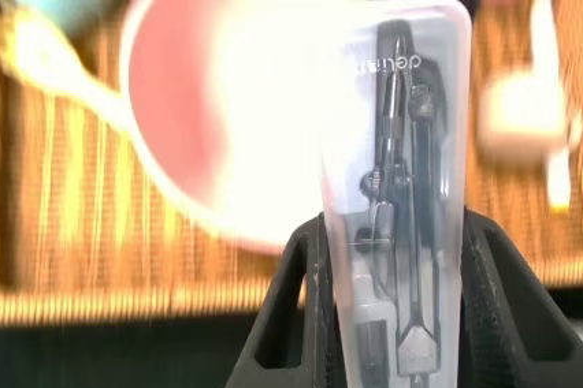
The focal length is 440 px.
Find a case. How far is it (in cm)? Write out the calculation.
Pixel: (398, 137)
Endpoints: (323, 210), (462, 215)
Size in the image = sqrt((462 - 323)^2 + (215 - 210)^2) = 139 px
True size ≈ 3.5 cm
Distance = focal length * true size / size in the image = 440 * 3.5 / 139 = 11.1 cm
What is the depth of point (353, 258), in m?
0.115
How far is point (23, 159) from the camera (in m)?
0.280
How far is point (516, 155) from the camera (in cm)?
28.0
